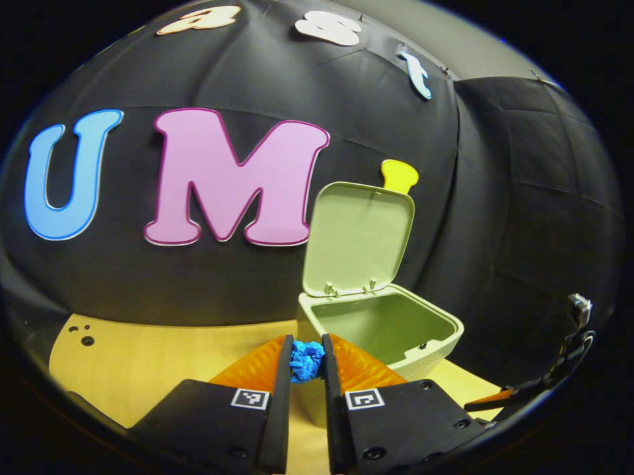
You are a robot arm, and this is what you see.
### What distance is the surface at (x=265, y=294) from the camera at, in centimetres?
around 49 cm

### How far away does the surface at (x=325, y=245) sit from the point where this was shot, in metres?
around 0.30 m

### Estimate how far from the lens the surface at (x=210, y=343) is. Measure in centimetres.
around 45 cm

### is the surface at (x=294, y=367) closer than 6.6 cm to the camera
nope

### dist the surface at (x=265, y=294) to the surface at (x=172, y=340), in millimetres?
around 321 mm

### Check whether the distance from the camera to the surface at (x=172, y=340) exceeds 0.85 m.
nope

